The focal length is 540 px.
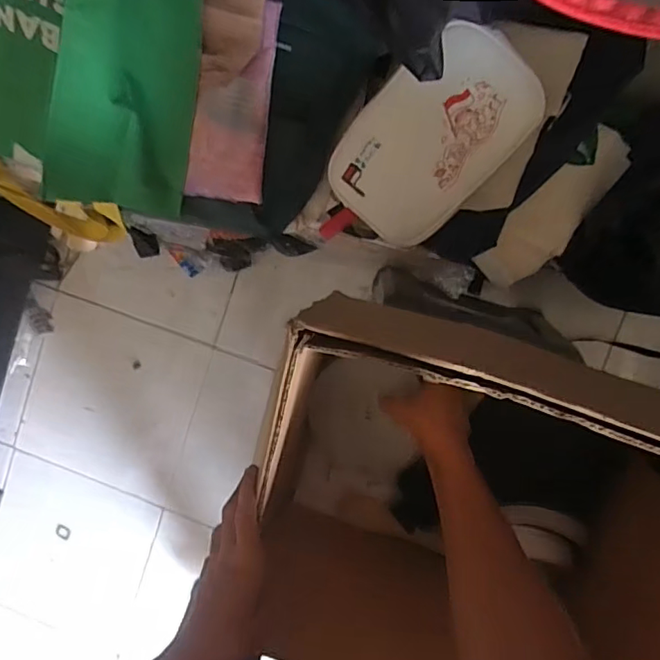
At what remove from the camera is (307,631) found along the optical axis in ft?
2.181

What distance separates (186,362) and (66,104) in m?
0.815

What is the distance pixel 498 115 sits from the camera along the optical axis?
58.5cm

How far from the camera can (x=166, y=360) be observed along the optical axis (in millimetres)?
1265

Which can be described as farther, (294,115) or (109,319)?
(109,319)

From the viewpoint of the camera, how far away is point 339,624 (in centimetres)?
66.4

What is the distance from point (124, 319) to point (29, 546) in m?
0.633

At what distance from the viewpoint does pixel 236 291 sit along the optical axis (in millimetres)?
1210

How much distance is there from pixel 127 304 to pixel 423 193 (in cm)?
85.4

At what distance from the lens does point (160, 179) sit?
2.012 feet

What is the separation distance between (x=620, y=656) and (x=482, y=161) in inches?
20.99

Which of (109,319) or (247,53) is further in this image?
(109,319)

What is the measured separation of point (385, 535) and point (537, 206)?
481mm

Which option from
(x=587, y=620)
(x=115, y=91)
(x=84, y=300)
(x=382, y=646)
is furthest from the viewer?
(x=84, y=300)

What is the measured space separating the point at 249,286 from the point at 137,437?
0.468 m

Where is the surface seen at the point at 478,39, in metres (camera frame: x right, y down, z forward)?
(0.150, -0.292, 0.548)

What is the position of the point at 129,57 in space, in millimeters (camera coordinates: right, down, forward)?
(-188, -256, 513)

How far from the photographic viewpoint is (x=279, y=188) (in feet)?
2.240

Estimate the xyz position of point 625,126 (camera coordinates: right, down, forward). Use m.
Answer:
(0.398, -0.274, 0.734)

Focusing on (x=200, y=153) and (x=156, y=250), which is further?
(x=156, y=250)

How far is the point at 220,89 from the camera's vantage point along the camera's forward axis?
1.858ft

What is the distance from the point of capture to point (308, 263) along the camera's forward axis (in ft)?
3.759

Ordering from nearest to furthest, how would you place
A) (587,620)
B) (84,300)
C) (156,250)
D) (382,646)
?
(587,620) < (382,646) < (156,250) < (84,300)
